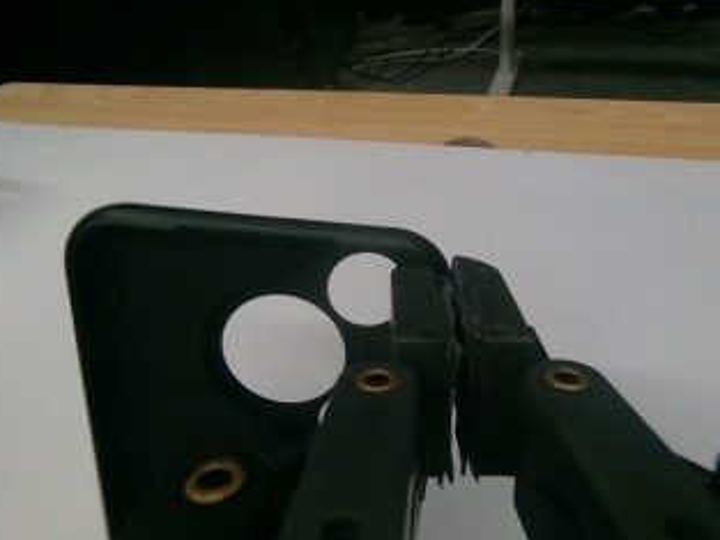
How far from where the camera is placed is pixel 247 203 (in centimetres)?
34.5

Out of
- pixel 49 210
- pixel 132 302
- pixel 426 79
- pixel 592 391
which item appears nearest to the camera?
pixel 592 391

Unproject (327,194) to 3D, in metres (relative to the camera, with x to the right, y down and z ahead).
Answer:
(-0.021, -0.050, 0.335)

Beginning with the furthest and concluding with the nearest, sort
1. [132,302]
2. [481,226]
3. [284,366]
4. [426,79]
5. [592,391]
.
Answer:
[426,79], [481,226], [284,366], [132,302], [592,391]

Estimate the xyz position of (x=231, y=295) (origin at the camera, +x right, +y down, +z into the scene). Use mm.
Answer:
(-25, 5, 99)

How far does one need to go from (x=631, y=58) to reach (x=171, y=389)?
6.111ft

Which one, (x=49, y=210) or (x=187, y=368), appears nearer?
(x=187, y=368)

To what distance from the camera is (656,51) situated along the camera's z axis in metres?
1.553

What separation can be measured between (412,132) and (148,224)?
1.078 ft

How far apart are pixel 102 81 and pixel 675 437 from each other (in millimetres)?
1529

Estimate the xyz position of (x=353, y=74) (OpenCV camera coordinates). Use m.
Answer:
(-0.022, -0.706, 1.808)

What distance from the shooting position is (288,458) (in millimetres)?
61

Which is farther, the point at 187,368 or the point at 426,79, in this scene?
the point at 426,79

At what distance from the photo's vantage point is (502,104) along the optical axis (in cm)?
40.2

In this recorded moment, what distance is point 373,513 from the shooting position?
1.91 inches

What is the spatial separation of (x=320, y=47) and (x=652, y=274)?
1.509 m

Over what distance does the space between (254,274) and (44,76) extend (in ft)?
4.937

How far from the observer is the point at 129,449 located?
0.326 ft

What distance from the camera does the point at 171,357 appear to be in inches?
3.86

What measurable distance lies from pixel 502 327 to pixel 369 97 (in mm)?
400

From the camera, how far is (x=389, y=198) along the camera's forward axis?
32.1 centimetres

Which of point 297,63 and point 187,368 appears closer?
point 187,368

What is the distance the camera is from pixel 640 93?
1.428m
